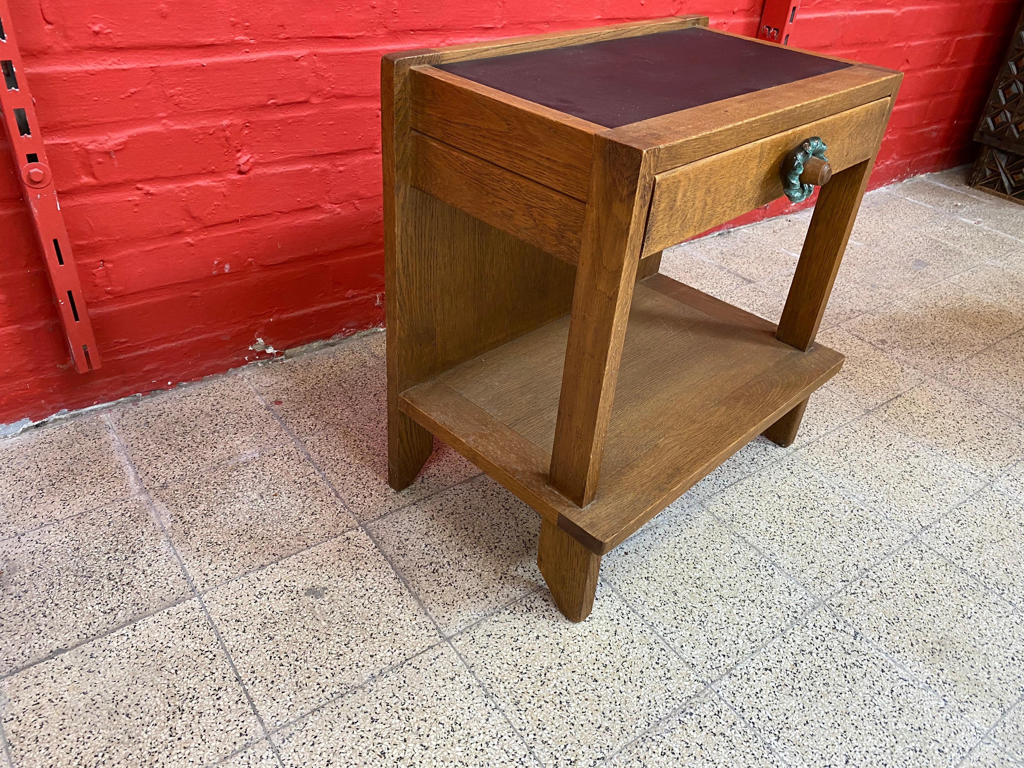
[request] Which has the larger distance to the camera, the tapered wooden leg @ column 600, row 312 or the lower wooden shelf @ column 654, row 406?
[reply] the lower wooden shelf
[request] how much behind the burgundy leather top insert @ column 643, row 73 is point column 232, row 272
In metres, please. No need to be exact.
[reply] 0.34 meters
[request] Where along the depth axis is the oak wood panel @ column 445, row 278, counting from the camera (metres)? No need to be exact.
[reply] 1.30 meters
[request] Which one is more distant from the lens: point column 491, row 102 or point column 919, row 501?
[reply] point column 919, row 501
[request] The oak wood panel @ column 445, row 278 and the burgundy leather top insert @ column 643, row 73: distance (metres)? No need to be exact.
[reply] 0.34 meters
[request] So is the drawer front @ column 752, row 174 further from the camera than 0.76 meters, would you say? Reply YES or NO.
[reply] YES
